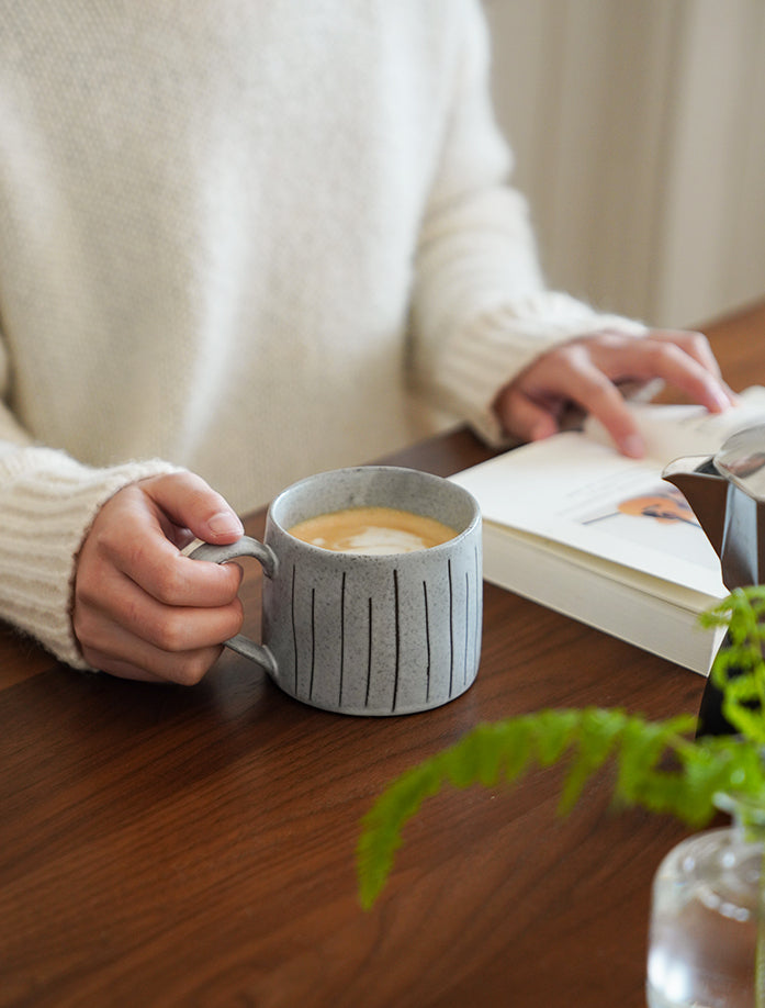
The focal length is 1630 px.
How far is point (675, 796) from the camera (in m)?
0.440
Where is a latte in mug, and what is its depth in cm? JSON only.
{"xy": [372, 530], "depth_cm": 68.9}
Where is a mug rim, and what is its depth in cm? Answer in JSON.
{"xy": [378, 469], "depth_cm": 70.5}
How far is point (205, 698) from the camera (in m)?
0.671
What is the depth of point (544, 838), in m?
0.592
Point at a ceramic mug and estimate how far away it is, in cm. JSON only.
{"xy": [367, 597], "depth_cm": 62.5}
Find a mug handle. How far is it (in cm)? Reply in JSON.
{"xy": [269, 572], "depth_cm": 65.1}
